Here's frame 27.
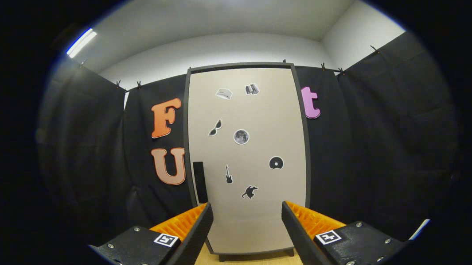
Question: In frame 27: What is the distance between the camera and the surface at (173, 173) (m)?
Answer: Maybe 0.895 m.

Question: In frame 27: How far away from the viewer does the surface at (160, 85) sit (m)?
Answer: It's about 1.076 m away.

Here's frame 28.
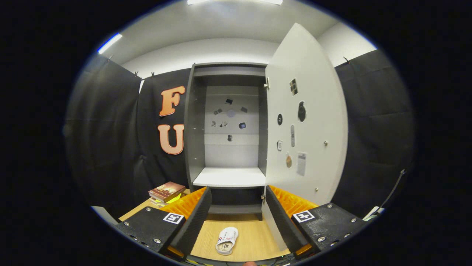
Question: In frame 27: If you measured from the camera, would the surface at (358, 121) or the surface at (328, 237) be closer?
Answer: Pretty sure it's the surface at (328, 237).

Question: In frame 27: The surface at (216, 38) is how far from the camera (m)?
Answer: It's roughly 1.277 m from the lens.

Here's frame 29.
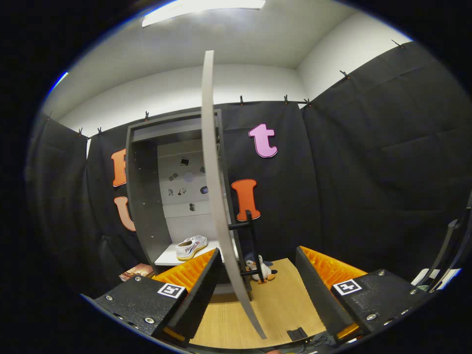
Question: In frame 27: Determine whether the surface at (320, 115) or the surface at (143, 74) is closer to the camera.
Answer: The surface at (320, 115) is nearer.

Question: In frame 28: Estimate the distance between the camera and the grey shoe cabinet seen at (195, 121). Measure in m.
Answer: The grey shoe cabinet seen at (195, 121) sits about 0.539 m away.

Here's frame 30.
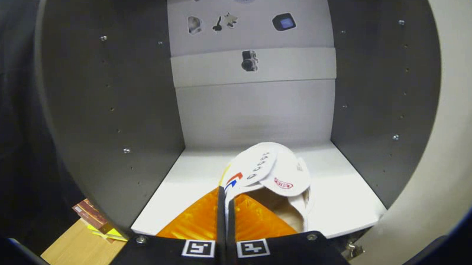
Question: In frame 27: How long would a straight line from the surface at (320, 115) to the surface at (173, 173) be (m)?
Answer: ~1.122 m

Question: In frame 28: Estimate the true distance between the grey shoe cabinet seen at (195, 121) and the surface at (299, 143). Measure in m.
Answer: Just about 0.459 m.

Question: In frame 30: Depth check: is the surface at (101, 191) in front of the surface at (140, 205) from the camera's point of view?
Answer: yes

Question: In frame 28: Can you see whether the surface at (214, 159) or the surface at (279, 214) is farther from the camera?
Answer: It would be the surface at (214, 159).

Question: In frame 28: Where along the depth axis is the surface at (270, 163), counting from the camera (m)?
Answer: 0.431 m, roughly.

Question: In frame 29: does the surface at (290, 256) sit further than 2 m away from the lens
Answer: no

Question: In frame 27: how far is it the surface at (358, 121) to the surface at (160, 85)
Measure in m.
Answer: Around 1.573 m, point to point.

